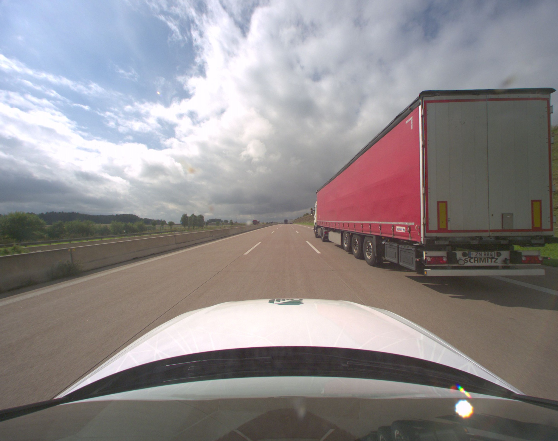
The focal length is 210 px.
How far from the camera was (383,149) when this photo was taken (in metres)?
5.79

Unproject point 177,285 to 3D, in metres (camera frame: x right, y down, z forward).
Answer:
(-2.57, 1.60, 5.11)

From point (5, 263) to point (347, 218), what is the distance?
10.5 metres

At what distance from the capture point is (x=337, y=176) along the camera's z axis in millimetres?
10875

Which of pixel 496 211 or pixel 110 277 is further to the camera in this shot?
pixel 110 277

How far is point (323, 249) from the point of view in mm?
11009

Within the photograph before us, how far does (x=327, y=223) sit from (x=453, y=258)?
9.94m

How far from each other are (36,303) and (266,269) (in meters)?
5.00

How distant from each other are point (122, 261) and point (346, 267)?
8.54 metres

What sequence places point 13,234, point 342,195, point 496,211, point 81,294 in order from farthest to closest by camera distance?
point 13,234
point 342,195
point 81,294
point 496,211

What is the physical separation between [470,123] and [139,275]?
837 cm

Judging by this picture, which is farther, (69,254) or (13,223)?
(13,223)

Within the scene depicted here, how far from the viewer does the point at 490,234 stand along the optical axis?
3.13m

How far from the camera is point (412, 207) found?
446 centimetres

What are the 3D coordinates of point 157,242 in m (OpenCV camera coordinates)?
(-6.56, 1.19, 10.88)

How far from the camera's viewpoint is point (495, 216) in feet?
10.5

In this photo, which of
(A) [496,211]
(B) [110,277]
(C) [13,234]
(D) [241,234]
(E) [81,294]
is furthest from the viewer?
(C) [13,234]

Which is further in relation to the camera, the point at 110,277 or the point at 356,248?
the point at 356,248

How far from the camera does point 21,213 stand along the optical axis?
51.9 metres

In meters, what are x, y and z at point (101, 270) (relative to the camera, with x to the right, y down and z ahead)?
(-5.93, 1.66, 6.83)

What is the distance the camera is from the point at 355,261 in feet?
24.8

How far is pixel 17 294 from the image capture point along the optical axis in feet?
15.3

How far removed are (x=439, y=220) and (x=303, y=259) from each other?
525 cm
